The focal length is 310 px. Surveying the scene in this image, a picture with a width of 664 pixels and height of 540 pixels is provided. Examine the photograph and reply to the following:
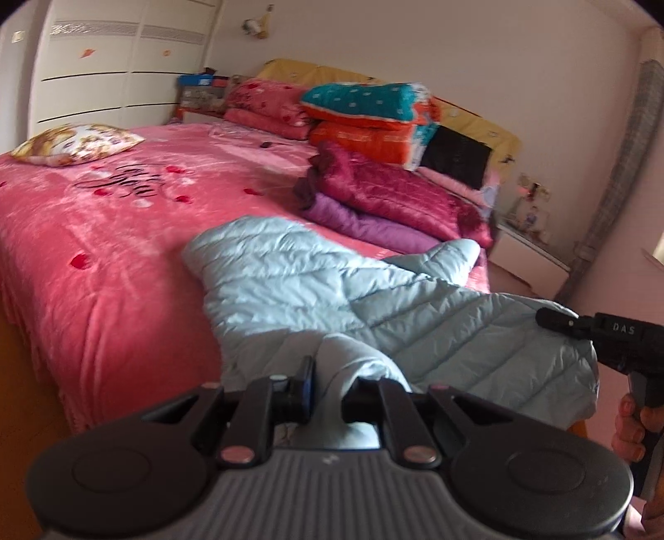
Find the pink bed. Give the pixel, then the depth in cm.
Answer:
(108, 233), 42.7 cm

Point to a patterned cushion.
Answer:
(79, 143)

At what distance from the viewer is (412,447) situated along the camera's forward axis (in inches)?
2.42

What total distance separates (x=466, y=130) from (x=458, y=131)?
5.2 centimetres

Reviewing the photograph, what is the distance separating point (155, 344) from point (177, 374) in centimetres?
4.9

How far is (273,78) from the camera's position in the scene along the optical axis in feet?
6.187

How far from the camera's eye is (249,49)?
75.82 inches

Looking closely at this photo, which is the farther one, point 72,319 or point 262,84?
point 262,84

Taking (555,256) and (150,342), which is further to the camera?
(555,256)

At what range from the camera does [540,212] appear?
1645 mm

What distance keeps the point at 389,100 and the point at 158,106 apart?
6.686ft

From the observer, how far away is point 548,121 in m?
1.385

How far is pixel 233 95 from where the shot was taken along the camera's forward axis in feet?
5.441

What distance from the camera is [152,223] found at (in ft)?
1.630

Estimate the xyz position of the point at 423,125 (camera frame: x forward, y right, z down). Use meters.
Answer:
(1.414, 0.493, -0.884)

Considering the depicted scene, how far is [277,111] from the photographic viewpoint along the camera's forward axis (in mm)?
1553

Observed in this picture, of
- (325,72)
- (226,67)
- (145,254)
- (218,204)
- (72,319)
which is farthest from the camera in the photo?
(226,67)

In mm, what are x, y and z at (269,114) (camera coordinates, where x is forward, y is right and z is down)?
(1583, -352, -1050)

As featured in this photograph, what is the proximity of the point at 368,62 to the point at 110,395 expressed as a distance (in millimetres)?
2279
